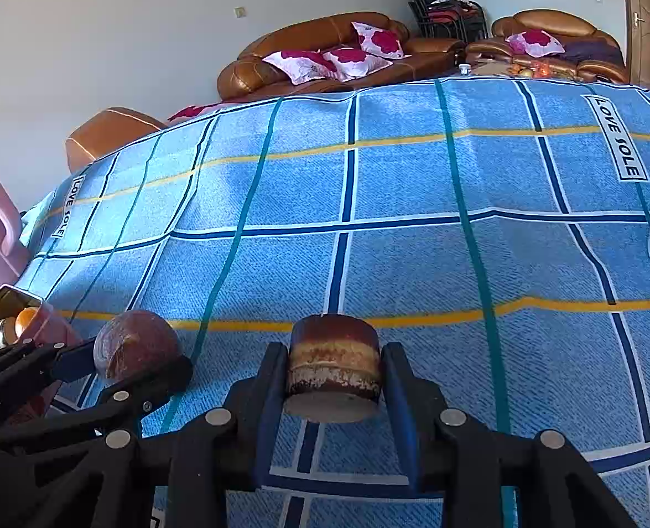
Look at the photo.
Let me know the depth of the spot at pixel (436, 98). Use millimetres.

Around 250 millimetres

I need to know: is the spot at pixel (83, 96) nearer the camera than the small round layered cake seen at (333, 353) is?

No

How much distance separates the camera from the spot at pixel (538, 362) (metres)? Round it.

Around 0.12 metres

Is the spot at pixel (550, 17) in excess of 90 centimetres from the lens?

Yes

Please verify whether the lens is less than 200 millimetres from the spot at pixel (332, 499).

Yes

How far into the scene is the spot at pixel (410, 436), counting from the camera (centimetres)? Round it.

Around 7 centimetres

